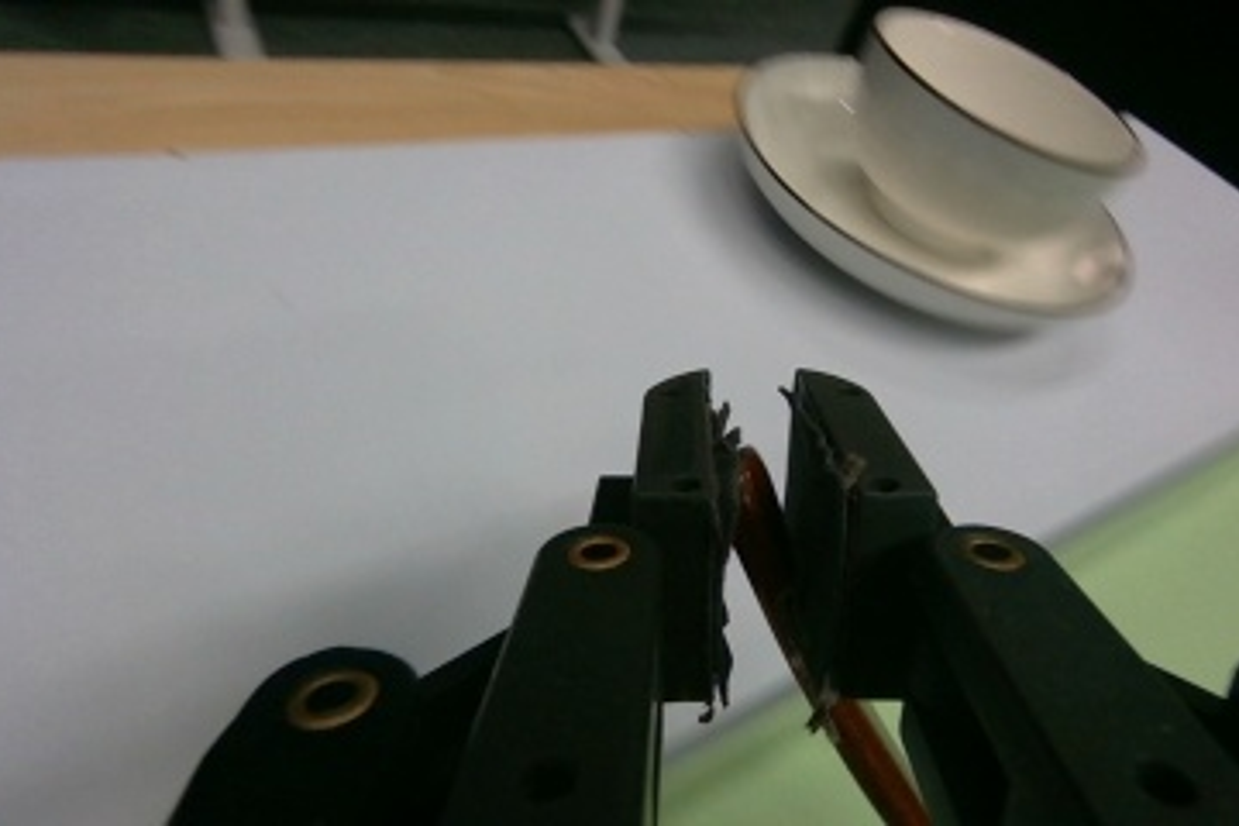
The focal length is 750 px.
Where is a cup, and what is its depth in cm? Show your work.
Location: (999, 149)
Opposite edges: (863, 90), (1100, 209)
Size in pixels = √((1100 - 863)² + (209 - 90)²) = 265 px
Real size ≈ 9.9 cm
Distance = focal length · real size / size in pixels = 750 · 9.9 / 265 = 28.0 cm
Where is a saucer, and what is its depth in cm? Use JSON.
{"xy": [1054, 280], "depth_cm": 31.2}
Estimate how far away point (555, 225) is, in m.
0.272
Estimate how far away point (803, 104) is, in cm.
35.4
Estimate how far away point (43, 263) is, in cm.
20.0
